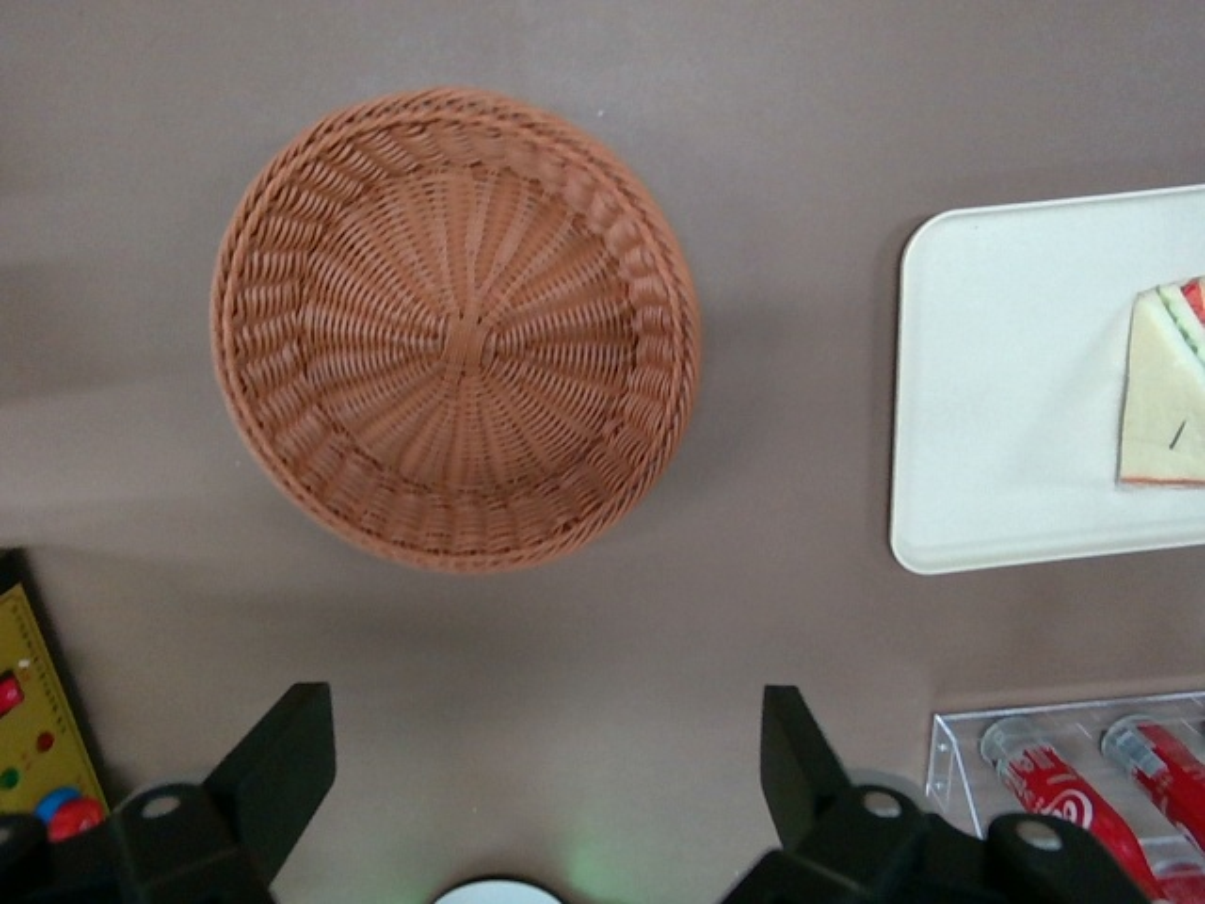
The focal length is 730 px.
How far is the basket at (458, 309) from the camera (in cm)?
42.8
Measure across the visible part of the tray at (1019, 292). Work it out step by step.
Actual size ≈ 26.7 cm
Opposite edges: (1047, 202), (1047, 560)
Size in pixels = 560 - 202 = 358 px
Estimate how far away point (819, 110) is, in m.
0.449
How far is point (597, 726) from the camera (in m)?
0.607
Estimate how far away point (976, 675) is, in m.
0.604
